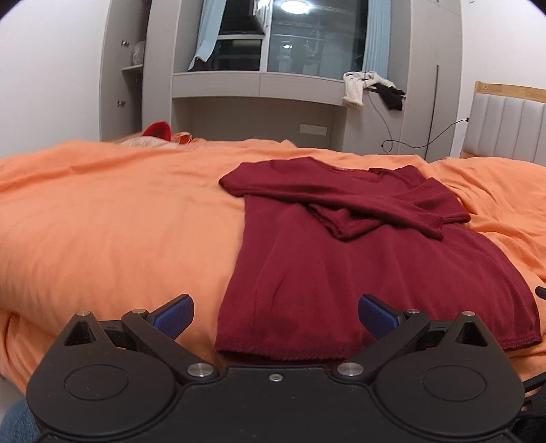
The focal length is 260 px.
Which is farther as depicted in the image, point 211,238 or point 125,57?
point 125,57

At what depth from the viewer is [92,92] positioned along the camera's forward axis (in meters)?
1.291

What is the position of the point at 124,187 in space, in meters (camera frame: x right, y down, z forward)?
(-0.264, -0.084, 0.373)

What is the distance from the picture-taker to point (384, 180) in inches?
21.81

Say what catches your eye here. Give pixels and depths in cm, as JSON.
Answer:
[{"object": "orange bed cover", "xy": [119, 222], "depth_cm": 23.1}, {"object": "dark red knit sweater", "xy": [358, 266], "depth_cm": 23.0}]

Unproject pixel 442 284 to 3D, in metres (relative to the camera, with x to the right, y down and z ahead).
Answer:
(0.156, 0.045, 0.205)

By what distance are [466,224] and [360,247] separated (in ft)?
1.147

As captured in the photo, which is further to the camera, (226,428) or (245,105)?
(245,105)

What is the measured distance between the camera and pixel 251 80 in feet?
5.331

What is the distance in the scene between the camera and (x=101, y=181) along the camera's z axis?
39.3 centimetres

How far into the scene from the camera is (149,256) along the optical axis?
0.646 ft

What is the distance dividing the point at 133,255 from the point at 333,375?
194 mm

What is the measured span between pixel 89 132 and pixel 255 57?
172.6 cm

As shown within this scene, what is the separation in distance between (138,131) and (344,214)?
96.38 inches

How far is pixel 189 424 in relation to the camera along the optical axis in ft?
0.146

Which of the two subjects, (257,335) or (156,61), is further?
(156,61)

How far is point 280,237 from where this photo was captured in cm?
24.0

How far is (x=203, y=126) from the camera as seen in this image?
2.225m
